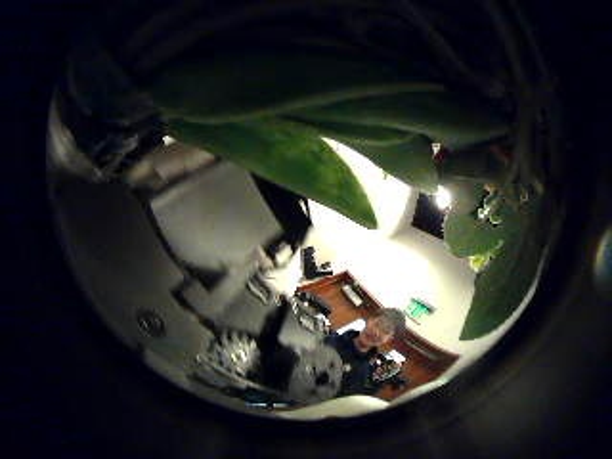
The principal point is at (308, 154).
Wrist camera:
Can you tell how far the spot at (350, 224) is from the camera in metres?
Maybe 1.40m.
